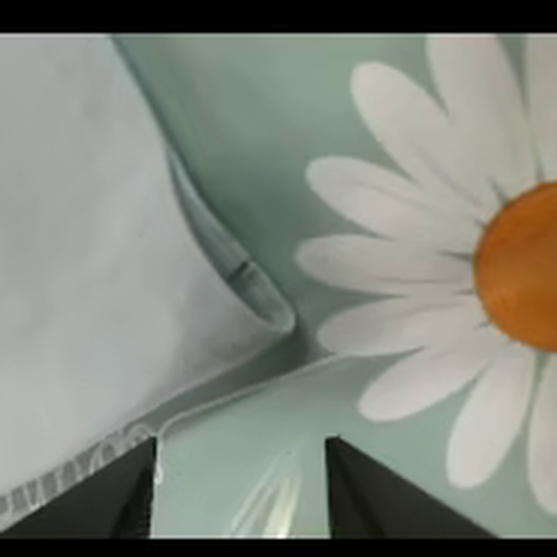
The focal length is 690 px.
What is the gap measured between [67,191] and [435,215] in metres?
0.105

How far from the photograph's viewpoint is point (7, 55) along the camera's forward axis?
0.631 feet

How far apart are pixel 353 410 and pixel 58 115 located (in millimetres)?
117

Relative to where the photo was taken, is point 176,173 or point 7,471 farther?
point 7,471

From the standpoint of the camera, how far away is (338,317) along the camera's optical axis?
184 millimetres

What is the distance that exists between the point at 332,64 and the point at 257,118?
0.89 inches

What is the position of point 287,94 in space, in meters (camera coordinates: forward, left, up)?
(0.168, -0.002, 0.044)

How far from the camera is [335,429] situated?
0.648 ft

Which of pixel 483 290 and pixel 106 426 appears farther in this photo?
pixel 106 426

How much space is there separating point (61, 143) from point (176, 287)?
52mm

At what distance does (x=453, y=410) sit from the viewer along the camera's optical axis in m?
0.183

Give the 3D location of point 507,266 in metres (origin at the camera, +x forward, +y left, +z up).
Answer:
(0.163, -0.053, 0.003)

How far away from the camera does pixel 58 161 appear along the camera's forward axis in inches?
7.83

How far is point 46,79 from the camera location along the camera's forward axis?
19.1 centimetres

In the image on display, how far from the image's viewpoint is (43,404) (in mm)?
239

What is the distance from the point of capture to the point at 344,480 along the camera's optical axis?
0.171m

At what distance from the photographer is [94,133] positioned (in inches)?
7.55

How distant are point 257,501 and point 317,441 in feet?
0.113

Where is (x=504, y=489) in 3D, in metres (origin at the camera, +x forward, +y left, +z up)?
(0.186, -0.060, -0.056)

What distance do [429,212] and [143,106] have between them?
0.079m

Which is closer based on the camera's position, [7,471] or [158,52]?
[158,52]
